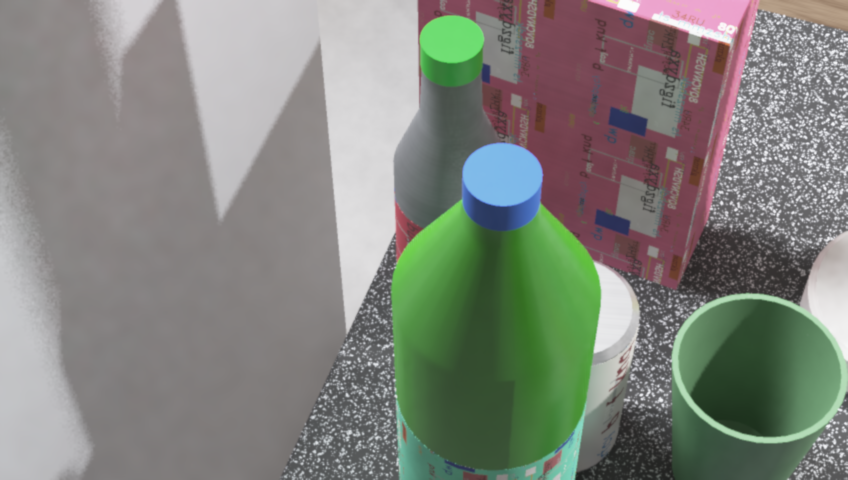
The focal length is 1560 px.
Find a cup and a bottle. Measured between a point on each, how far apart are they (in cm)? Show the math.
Cup: at (751, 388), depth ≈ 84.9 cm
Bottle: at (493, 332), depth ≈ 61.6 cm
Offset across the image ≈ 15.8 cm
Depth offset = 84.9 − 61.6 = 23.3 cm
Total distance = √(offset across the image² + depth offset²) = √(15.8² + 23.3²) = 28.2 cm
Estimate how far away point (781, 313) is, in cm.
79.9
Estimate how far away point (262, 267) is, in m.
1.30
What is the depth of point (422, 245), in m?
0.64
